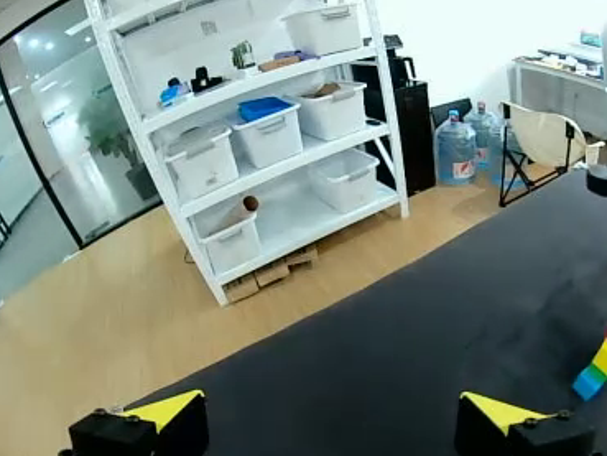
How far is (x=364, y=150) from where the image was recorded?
6.498 feet

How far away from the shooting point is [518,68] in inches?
87.56

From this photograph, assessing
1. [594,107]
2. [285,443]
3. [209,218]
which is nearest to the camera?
[285,443]

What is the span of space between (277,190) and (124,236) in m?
1.520

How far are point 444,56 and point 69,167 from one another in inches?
120.22

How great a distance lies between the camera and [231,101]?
168.6 centimetres

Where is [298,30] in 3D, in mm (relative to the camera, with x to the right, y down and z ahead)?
(-37, -889, 1375)

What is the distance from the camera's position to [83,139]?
2.386 meters

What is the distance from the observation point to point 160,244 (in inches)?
93.02

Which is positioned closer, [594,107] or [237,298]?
[237,298]

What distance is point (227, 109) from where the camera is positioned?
169.3cm

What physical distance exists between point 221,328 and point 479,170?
183.8 centimetres

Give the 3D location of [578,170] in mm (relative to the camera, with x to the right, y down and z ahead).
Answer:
(697, -175, 680)

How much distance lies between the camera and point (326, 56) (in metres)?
1.364

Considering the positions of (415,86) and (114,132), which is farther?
(114,132)

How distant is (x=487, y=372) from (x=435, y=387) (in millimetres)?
71

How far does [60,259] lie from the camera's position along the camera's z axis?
2697mm

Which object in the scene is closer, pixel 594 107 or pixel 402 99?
pixel 402 99

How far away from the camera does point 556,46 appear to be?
228.0 cm

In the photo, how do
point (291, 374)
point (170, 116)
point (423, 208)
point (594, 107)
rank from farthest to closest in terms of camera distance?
point (594, 107) > point (423, 208) > point (170, 116) > point (291, 374)

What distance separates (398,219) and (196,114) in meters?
1.237

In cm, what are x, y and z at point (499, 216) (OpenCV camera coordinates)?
(38.1, -3.2, 60.3)

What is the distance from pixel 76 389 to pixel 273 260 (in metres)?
1.296
